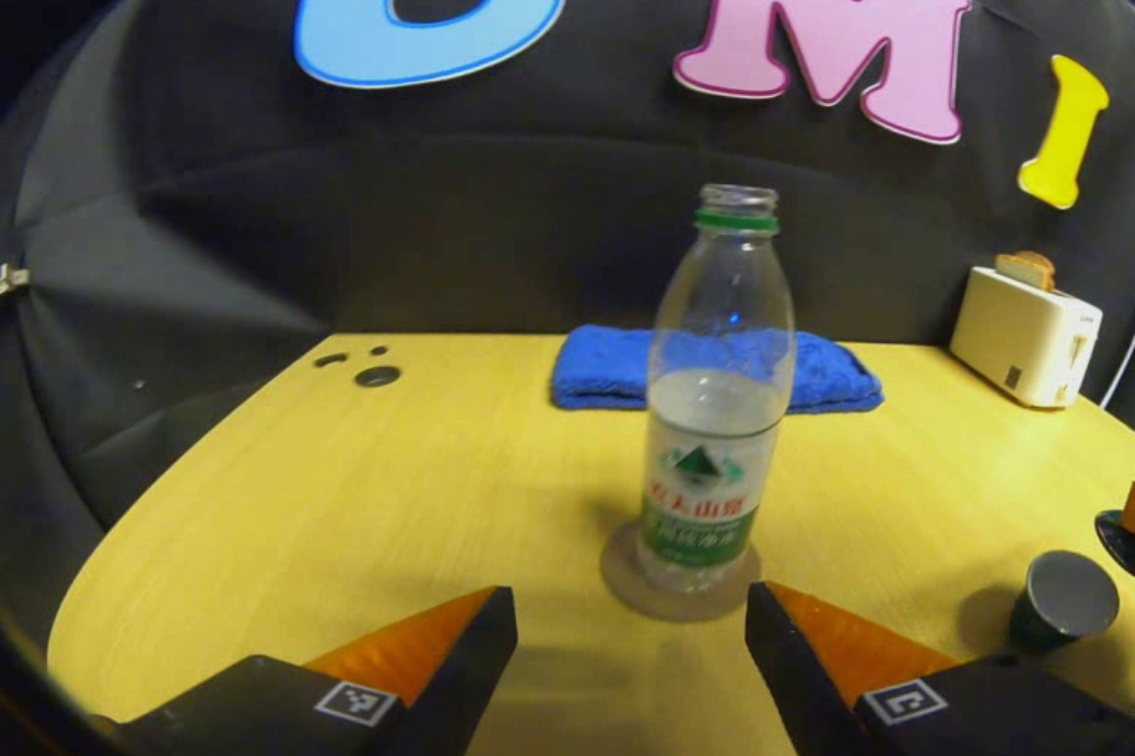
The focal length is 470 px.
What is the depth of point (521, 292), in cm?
52.9
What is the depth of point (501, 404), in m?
0.433
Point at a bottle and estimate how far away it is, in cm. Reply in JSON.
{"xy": [721, 366], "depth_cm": 17.8}
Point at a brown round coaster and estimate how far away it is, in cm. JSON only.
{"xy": [668, 604], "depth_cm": 24.0}
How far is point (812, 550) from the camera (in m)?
0.282
